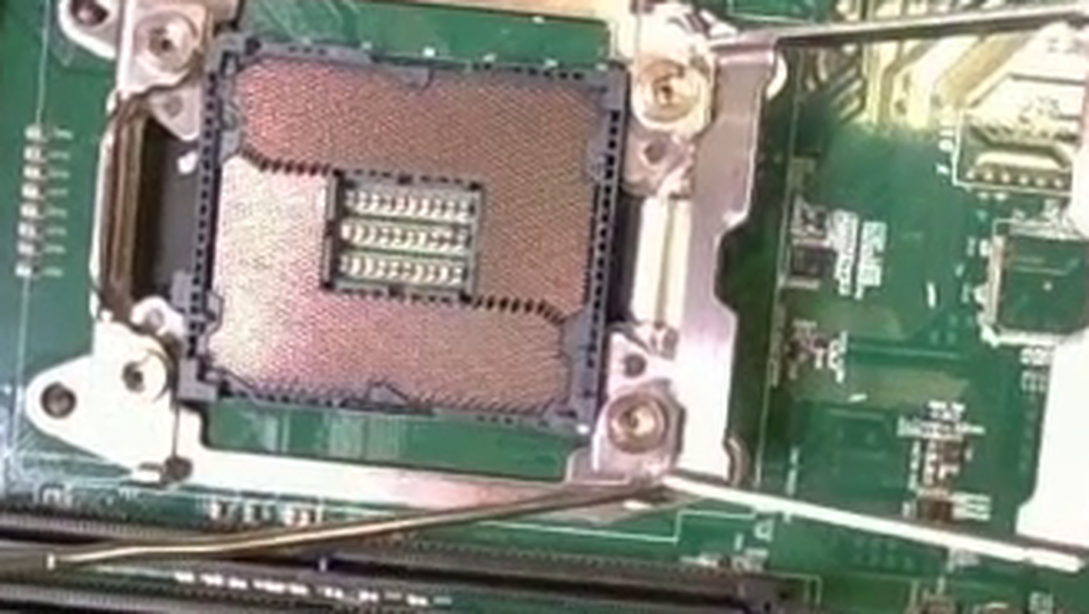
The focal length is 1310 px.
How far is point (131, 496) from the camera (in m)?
0.189
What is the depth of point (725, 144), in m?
0.175
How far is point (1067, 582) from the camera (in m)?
0.190
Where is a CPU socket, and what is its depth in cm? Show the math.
Position in the image: (346, 227)
Endpoints: (99, 209), (718, 259)
Span in the image = sqrt((718 - 99)^2 + (259 - 209)^2) = 621 px
True span ≈ 8.5 cm
Distance from the camera = focal length * true span / span in the image = 1310 * 8.5 / 621 = 17.9 cm
